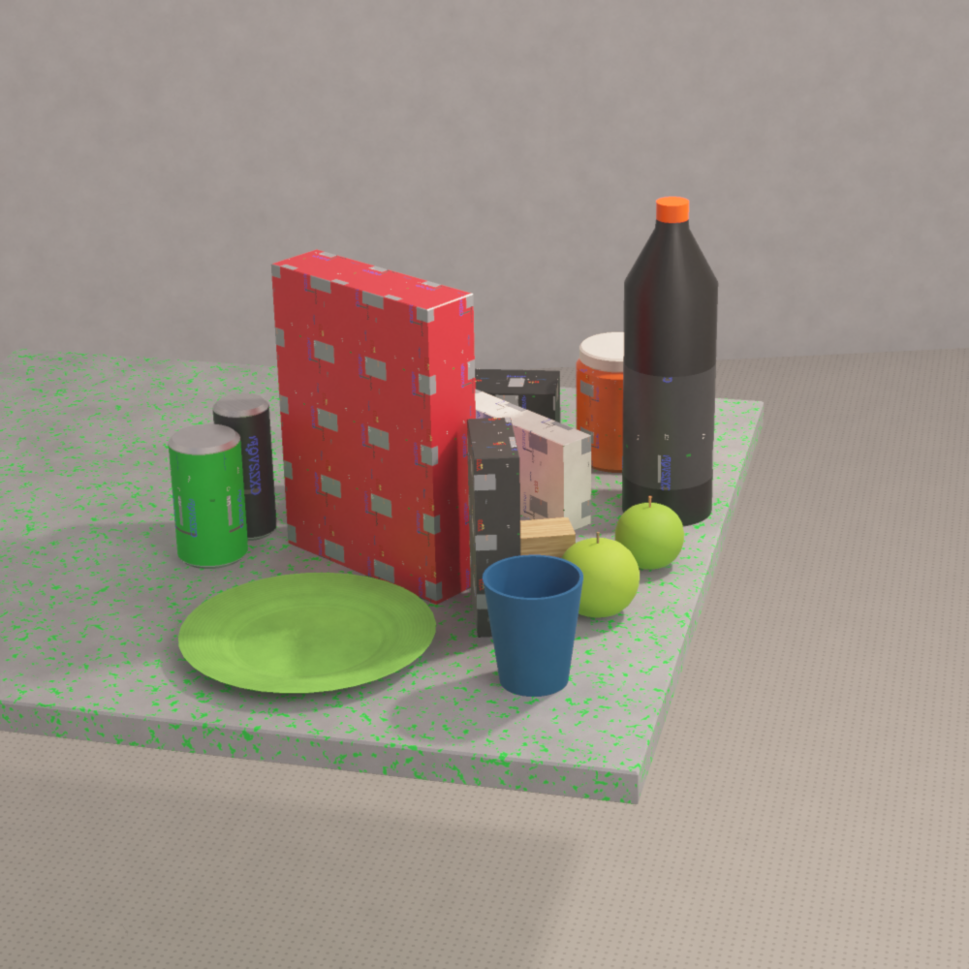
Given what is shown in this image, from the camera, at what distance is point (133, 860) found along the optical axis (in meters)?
2.856

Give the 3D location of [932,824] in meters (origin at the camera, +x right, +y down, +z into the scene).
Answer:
(0.614, 0.465, 2.902)

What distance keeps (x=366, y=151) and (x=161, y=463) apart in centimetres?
221.4

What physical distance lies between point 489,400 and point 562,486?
0.140 meters

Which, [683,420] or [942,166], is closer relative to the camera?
[683,420]

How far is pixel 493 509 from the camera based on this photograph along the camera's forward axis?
5.869 feet

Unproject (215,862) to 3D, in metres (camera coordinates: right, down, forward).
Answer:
(-0.361, 0.509, 2.848)

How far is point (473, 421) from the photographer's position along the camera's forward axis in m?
1.845

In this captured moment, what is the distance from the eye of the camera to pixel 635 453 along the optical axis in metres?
2.021

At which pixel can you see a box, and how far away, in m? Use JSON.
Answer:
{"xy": [376, 420], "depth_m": 1.873}

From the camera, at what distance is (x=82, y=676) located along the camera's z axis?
1787 millimetres

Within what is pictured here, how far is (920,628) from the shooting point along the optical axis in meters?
3.424

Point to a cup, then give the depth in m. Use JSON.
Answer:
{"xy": [533, 621], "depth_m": 1.702}

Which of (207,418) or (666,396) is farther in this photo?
(207,418)

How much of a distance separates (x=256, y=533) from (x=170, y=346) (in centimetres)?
248.8

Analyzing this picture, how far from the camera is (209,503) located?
194.1 centimetres

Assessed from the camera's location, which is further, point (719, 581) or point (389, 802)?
point (719, 581)

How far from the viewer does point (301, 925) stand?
2714 millimetres

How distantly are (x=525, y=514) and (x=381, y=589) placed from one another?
0.221m
